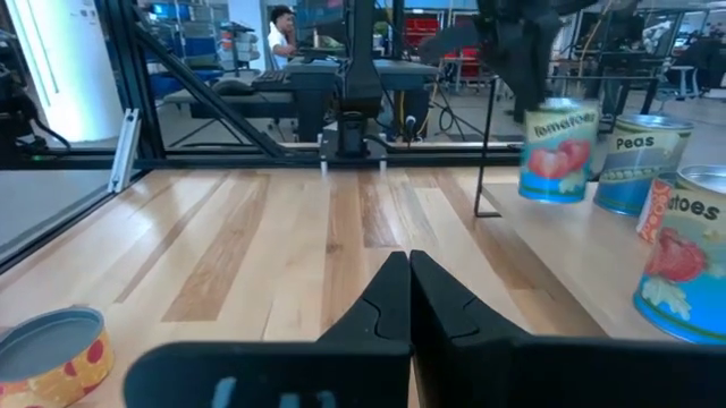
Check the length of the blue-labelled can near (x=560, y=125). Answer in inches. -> 4.1 in
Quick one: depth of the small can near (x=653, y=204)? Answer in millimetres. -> 344 mm
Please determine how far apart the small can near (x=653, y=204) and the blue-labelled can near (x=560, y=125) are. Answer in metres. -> 0.114 m
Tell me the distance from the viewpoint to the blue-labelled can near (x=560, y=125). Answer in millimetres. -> 353 mm
